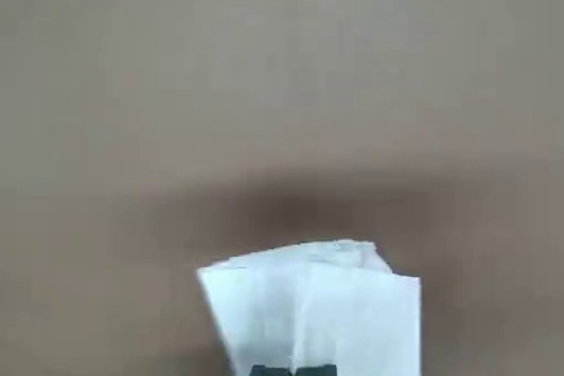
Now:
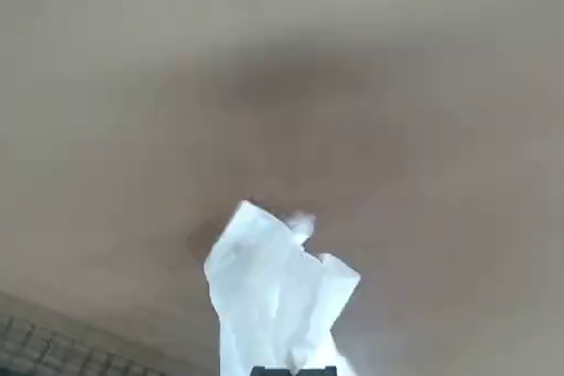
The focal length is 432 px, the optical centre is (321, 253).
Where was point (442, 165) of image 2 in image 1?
out of view
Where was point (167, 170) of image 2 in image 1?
[215, 252]
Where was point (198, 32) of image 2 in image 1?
[279, 81]
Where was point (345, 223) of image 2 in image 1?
[441, 338]
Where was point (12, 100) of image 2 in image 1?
[41, 153]
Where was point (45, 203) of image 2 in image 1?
[55, 283]
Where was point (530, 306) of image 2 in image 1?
out of view
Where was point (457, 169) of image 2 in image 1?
out of view
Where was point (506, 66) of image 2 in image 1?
out of view
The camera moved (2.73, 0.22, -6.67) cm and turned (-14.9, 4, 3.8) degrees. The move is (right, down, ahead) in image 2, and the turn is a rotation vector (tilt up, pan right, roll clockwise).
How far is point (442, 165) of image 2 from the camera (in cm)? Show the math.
In image 1: out of view, so can't triangulate
Depth by eye ≈ 25.8 cm
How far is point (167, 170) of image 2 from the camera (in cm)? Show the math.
In image 1: (215, 252)
Lens distortion: small
With the camera's turn undone = (215, 252) rotated by (14.9, -4, -3.8) degrees = (174, 144)
Shift in y = 144 - 170 = -26 px
Pixels from centre = 144 - 253 = -109 px
Depth = (focal length · move down - pixels from centre · move ahead) / shift = (432 · 0.22 - (-109) · (-6.67)) / (-26) = (95.04 - 727.03) / (-26) = -631.99 / (-26) = 24.3 cm
